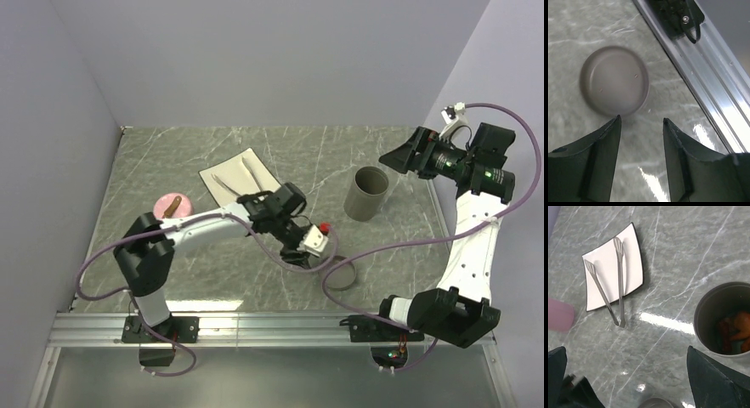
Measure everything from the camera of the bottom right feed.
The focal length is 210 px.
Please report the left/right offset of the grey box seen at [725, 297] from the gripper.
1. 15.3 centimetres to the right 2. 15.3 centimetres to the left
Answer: 1.
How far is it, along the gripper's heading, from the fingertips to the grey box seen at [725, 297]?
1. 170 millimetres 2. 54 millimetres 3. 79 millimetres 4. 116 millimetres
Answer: 1.
